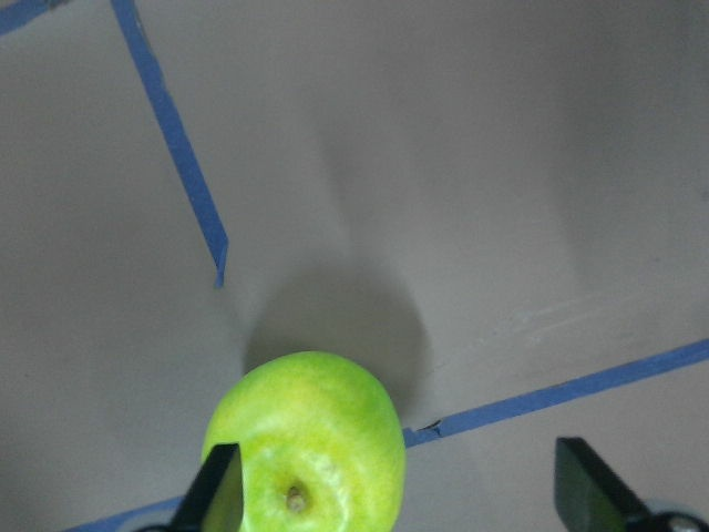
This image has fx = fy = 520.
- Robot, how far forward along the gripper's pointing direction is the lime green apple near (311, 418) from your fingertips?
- Approximately 2.4 cm.
